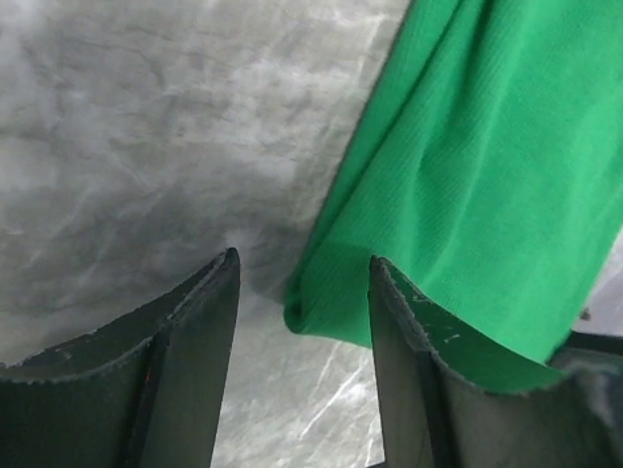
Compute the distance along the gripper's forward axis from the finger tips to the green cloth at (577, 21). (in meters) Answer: roughly 0.083 meters
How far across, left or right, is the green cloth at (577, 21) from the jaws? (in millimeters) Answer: right by 94 millimeters
